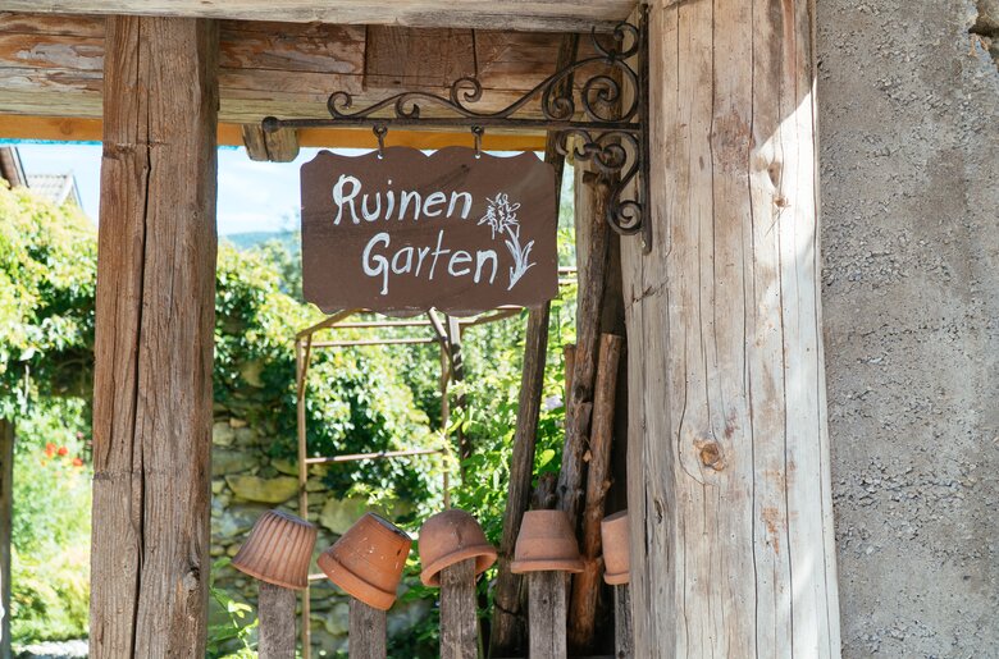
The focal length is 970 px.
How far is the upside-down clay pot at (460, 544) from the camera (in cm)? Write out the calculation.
Edges: (418, 550), (496, 551)
True size ≈ 17.1 cm
Size in pixels = √((496 − 418)² + (551 − 550)²) = 78 px
Distance = focal length × true size ÷ size in pixels = 970 × 17.1 ÷ 78 = 212.7 cm
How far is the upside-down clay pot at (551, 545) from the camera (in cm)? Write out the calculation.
Edges: (510, 564), (584, 564)
True size ≈ 16.2 cm
Size in pixels = 584 − 510 = 74 px
Distance = focal length × true size ÷ size in pixels = 970 × 16.2 ÷ 74 = 212.4 cm
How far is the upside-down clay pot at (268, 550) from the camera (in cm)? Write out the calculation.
Edges: (233, 557), (308, 582)
True size ≈ 16.7 cm
Size in pixels = √((308 − 233)² + (582 − 557)²) = 79 px
Distance = focal length × true size ÷ size in pixels = 970 × 16.7 ÷ 79 = 205.1 cm
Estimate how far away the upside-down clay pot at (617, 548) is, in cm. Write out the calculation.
Edges: (614, 513), (618, 585)
True size ≈ 15.4 cm
Size in pixels = √((618 − 614)² + (585 − 513)²) = 72 px
Distance = focal length × true size ÷ size in pixels = 970 × 15.4 ÷ 72 = 207.5 cm
